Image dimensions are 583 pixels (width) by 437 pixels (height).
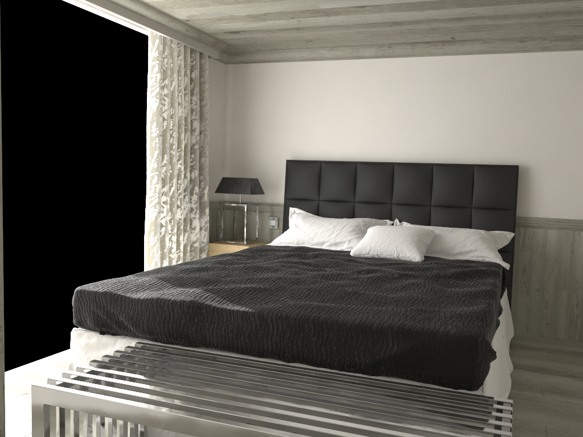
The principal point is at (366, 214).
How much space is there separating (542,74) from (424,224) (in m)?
1.79

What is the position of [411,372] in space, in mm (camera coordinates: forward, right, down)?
(2174, 199, 689)

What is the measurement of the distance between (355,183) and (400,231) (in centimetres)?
110

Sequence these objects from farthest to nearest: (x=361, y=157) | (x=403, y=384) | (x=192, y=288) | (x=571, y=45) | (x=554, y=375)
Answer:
(x=361, y=157)
(x=571, y=45)
(x=554, y=375)
(x=192, y=288)
(x=403, y=384)

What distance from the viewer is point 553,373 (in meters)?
3.83

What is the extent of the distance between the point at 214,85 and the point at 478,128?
288 centimetres

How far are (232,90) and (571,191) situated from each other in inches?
148

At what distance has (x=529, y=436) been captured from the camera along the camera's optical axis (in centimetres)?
283

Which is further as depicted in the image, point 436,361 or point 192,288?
point 192,288

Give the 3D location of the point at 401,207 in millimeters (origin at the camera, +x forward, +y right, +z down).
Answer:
(4991, 351, -74)

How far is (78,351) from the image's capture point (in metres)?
2.71

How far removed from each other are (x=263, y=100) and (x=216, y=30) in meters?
1.01

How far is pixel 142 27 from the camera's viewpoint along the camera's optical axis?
416 cm

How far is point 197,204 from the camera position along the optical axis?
16.5 feet

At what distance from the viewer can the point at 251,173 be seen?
18.4 feet

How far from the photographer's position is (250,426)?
1.71m

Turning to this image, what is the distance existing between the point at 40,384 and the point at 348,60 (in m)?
4.12

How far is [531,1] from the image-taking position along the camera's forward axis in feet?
12.0

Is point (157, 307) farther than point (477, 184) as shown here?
No

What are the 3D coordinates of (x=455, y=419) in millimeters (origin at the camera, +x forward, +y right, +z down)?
(1836, 330, 754)

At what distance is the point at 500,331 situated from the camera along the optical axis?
3.31 meters

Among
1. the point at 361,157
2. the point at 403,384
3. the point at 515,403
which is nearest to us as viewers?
the point at 403,384

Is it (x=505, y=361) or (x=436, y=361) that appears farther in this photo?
(x=505, y=361)
